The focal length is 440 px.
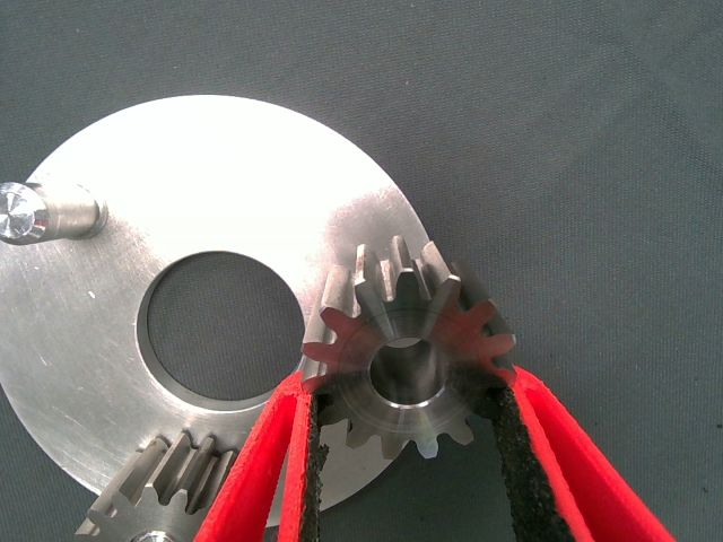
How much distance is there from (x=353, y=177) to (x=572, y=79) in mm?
70

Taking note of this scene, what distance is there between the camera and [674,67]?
0.414 feet

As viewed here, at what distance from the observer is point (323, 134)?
12.0 cm

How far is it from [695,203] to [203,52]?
0.154 metres

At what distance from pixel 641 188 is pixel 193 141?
13.3 cm

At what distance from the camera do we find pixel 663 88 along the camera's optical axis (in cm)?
12.7

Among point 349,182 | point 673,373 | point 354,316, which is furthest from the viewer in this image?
point 673,373

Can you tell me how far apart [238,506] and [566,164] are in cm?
12.4

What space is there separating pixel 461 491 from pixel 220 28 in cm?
16.5

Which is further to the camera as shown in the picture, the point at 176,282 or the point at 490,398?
the point at 176,282

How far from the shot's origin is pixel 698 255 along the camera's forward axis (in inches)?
5.46

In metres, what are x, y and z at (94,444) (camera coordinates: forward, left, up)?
(0.133, 0.084, -0.051)

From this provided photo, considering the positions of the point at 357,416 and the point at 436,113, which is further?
the point at 436,113

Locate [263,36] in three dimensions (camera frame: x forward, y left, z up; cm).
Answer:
(11.9, 2.8, 6.7)

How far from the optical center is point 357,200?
0.403 feet

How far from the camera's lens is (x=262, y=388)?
139 millimetres

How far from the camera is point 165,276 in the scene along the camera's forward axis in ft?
0.427

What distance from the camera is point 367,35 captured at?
0.121m

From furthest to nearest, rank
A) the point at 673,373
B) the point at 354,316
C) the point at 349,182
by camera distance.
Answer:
the point at 673,373 → the point at 349,182 → the point at 354,316

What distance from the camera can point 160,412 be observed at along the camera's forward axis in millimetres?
133

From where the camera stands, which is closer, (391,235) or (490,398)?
(490,398)

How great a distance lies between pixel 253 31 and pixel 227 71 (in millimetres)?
13

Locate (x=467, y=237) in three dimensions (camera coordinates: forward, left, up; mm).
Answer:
(133, -31, 13)
